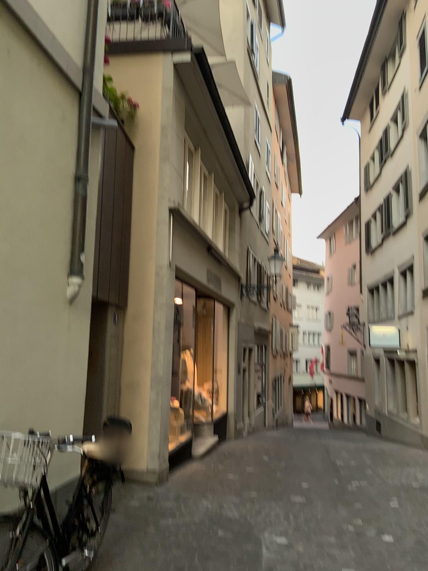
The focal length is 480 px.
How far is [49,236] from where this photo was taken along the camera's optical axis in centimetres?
354

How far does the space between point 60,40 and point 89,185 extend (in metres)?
1.12

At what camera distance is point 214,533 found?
14.5ft

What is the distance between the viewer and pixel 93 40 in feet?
13.4

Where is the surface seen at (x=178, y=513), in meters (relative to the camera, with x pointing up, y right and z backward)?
(-2.31, -0.37, -4.80)

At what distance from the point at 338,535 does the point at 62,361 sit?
3053mm

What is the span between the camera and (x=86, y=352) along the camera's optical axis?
4156 millimetres

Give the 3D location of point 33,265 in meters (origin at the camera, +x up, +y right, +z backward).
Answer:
(0.13, -1.26, -3.31)

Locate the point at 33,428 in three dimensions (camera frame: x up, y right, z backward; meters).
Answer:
(-0.99, -1.24, -3.26)

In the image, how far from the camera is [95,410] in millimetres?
4277

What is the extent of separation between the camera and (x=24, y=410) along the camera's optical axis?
3168 mm

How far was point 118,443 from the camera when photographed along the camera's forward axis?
394 cm

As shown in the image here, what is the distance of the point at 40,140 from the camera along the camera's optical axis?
11.2 feet

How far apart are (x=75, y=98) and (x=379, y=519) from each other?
16.2ft

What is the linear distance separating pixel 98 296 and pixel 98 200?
2.78ft

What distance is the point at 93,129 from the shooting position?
13.4ft
